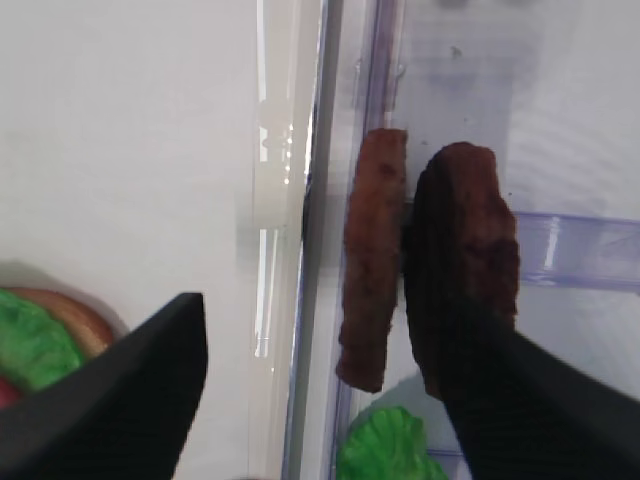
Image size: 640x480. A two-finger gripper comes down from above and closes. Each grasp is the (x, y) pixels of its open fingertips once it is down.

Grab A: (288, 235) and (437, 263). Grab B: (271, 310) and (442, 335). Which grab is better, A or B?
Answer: B

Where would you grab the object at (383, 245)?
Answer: [[300, 294], [420, 294]]

